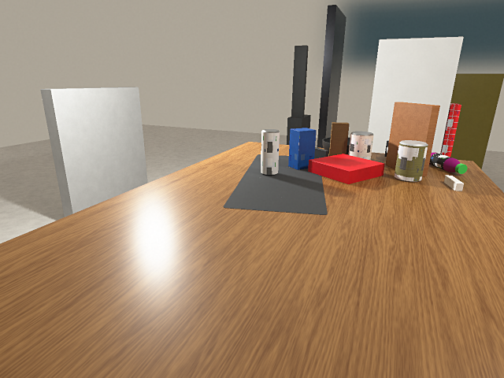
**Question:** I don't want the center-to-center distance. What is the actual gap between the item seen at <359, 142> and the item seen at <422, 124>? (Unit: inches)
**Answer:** ~2.1 inches.

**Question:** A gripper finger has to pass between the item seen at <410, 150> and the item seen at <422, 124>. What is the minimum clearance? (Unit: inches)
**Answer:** ~0.5 inches.

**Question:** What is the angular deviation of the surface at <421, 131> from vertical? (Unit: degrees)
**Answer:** ~0°.

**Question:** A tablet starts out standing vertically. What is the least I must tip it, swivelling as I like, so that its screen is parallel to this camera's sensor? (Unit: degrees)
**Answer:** ~19°.

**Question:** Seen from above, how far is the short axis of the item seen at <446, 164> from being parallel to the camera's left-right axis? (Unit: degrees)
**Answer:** ~7°.

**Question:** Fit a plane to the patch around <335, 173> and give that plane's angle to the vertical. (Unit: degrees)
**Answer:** ~0°.

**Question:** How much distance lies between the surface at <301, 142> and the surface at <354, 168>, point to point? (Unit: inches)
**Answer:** ~7.6 inches.

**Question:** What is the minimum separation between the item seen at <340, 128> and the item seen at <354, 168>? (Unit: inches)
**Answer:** ~1.0 inches.

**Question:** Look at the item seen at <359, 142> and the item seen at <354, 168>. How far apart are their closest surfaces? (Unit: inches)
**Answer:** ~0.7 inches.

